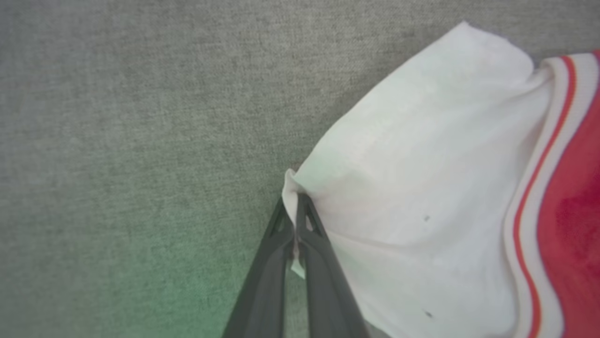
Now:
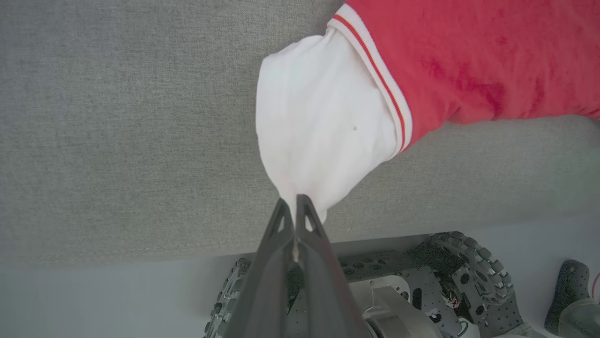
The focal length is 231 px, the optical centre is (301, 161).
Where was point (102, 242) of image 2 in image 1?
out of view
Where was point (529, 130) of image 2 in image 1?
out of view
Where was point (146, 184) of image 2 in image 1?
out of view
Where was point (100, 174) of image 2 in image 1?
out of view
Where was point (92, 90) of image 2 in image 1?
out of view
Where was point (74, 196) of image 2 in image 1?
out of view
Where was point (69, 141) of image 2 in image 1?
out of view
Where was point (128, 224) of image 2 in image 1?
out of view
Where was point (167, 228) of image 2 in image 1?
out of view
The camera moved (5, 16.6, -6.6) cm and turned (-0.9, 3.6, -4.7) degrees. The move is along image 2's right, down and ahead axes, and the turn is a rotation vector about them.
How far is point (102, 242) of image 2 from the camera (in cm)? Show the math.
Match in image 1: out of view, so can't triangulate
Estimated depth ≈ 18.2 cm
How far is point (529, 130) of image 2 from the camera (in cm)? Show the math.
Match in image 1: out of view, so can't triangulate
Estimated depth ≈ 20.7 cm
